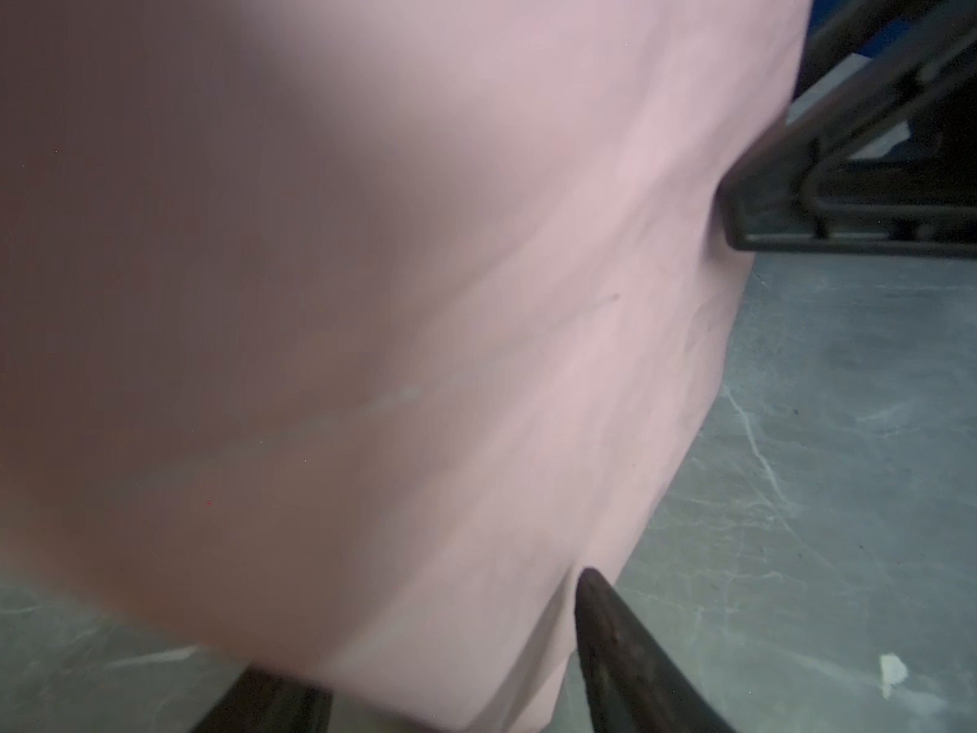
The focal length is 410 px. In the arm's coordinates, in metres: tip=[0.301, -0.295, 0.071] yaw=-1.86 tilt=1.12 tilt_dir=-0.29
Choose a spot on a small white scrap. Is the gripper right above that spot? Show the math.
Small white scrap: pixel (893, 670)
Going straight down, the gripper lands at: (455, 630)
Error right in the picture ≈ 0.140 m
Error up in the picture ≈ -0.011 m
Picture right, in the arm's axes = (cos(yaw), sin(yaw)) = (cos(-1.86), sin(-1.86)) = (-0.285, -0.958)
Picture up, in the arm's axes = (-sin(yaw), cos(yaw)) = (0.958, -0.285)
Move = error right × picture right + error up × picture up = 0.140 × (-0.285, -0.958) + (-0.011) × (0.958, -0.285) = (-0.050, -0.131) m
Goal = tip + move = (0.301, -0.295) + (-0.050, -0.131) = (0.251, -0.426) m
Length of the move = √((-0.050)² + (-0.131)²) = 0.140 m
Lined up (within 0.02 m)? 0.140 ≥ 0.02, so no
